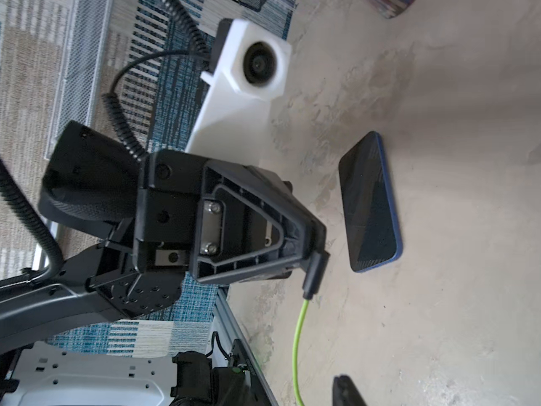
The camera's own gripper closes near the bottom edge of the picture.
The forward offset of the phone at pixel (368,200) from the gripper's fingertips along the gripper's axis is 252 millimetres.
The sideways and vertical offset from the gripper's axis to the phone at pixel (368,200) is 87 millimetres to the right and 27 millimetres down.
